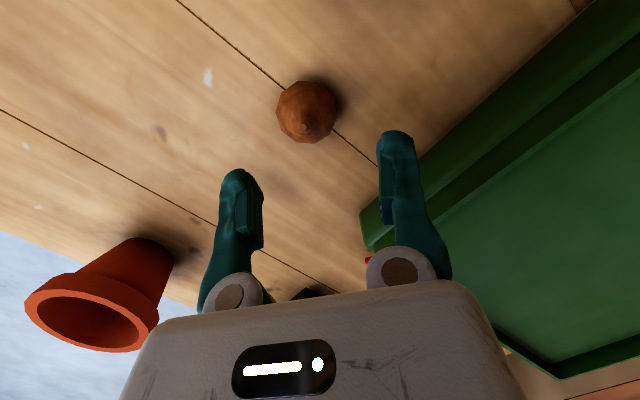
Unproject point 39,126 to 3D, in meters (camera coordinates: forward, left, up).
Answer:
(0.197, 0.231, 0.061)

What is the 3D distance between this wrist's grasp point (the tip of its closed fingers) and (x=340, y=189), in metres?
0.10

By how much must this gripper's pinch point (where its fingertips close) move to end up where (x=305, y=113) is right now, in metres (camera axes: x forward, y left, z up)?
(0.023, 0.006, 0.037)

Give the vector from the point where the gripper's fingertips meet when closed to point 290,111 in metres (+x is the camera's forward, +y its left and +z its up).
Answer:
(0.029, 0.016, 0.040)

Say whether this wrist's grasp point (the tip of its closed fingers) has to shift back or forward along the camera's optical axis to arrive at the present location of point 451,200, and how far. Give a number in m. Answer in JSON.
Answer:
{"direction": "forward", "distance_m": 0.032}

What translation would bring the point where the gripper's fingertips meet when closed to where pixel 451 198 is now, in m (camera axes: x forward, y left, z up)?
(0.033, -0.088, -0.015)

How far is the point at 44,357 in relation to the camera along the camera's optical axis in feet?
7.49

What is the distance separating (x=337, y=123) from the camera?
192 millimetres

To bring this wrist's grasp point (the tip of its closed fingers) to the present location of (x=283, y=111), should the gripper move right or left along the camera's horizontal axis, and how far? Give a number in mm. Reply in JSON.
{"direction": "left", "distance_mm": 22}

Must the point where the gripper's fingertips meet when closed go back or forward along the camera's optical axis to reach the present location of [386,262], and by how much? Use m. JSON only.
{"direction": "back", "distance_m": 0.056}

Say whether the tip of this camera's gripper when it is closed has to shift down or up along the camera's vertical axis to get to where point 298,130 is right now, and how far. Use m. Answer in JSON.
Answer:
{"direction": "up", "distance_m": 0.027}

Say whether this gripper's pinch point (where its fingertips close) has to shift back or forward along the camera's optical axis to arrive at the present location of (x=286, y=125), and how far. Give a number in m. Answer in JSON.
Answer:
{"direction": "forward", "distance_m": 0.039}

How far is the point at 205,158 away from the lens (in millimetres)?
210

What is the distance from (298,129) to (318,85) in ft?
0.12

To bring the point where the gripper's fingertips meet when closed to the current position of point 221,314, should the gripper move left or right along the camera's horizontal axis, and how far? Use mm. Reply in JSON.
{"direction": "left", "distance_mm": 20}

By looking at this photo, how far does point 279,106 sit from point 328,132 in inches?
1.51

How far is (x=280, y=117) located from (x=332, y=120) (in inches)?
1.42

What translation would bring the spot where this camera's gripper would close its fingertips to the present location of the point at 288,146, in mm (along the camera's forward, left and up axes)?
(81, 24, 30)

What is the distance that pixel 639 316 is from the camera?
0.24m

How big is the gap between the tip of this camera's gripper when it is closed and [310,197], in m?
0.11
